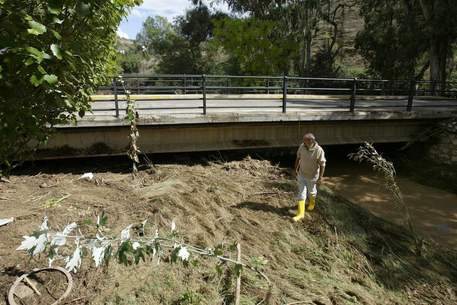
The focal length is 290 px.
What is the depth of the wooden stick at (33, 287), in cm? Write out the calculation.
Endpoints: (24, 277), (40, 295)
Actual span ≈ 27.7 cm
Span in pixels = √((40 - 24)² + (295 - 277)²) = 24 px
Depth = focal length × actual span / span in pixels = 290 × 27.7 / 24 = 334.7 cm
